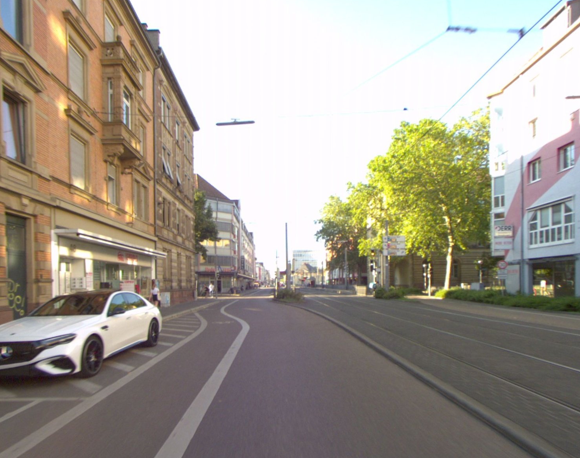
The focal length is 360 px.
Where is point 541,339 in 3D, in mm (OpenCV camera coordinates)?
(6577, 2948, 9558)

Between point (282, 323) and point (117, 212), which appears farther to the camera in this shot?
point (117, 212)

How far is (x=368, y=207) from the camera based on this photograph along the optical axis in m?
42.3

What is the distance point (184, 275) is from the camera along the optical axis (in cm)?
2971

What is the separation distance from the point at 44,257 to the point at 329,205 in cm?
6355

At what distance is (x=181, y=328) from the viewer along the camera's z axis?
43.1 ft

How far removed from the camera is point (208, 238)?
50.2 m

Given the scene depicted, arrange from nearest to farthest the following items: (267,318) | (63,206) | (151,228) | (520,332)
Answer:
(520,332)
(63,206)
(267,318)
(151,228)

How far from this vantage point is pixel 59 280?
512 inches

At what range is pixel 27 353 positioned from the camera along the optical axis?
193 inches

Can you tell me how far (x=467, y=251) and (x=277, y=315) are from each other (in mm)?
35823

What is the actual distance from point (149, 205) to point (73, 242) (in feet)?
30.2

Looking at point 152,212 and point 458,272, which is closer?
point 152,212

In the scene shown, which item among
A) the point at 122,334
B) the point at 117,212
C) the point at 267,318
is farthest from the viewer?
the point at 117,212

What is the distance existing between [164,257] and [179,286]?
7.74 metres

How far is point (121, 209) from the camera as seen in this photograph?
18.1 meters

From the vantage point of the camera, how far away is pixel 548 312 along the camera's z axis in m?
19.6

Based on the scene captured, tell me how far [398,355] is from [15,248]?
12378mm

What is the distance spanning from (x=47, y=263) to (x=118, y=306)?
242 inches

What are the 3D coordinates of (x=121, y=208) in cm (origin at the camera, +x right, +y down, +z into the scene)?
(-865, -101, 1806)

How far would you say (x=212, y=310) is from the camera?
74.8ft

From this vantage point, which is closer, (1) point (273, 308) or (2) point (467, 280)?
(1) point (273, 308)

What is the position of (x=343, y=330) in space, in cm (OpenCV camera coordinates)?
(169, 324, 1118)
